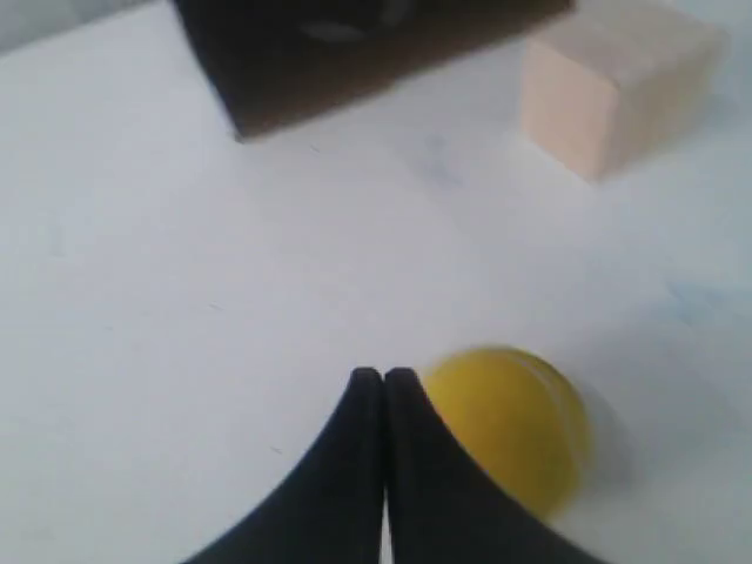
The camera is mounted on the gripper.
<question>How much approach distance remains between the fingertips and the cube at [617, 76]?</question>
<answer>About 6.1 in.</answer>
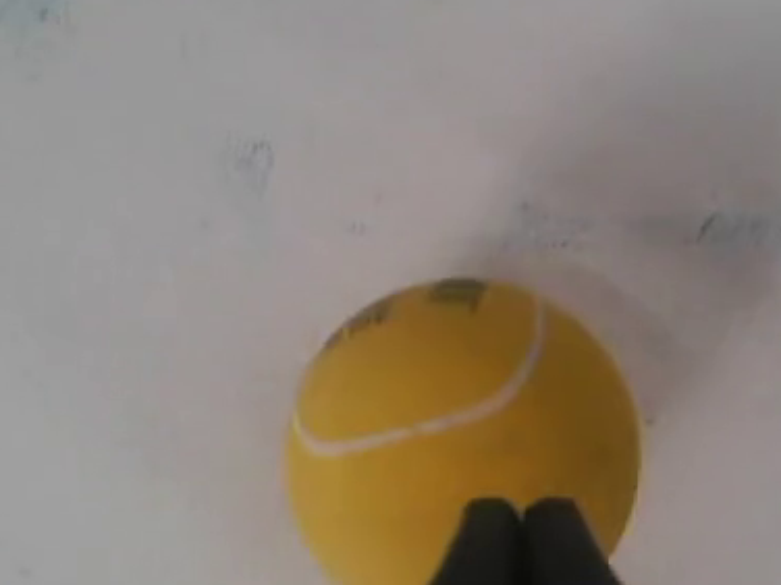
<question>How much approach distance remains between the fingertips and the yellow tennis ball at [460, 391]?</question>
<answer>About 1.4 in.</answer>
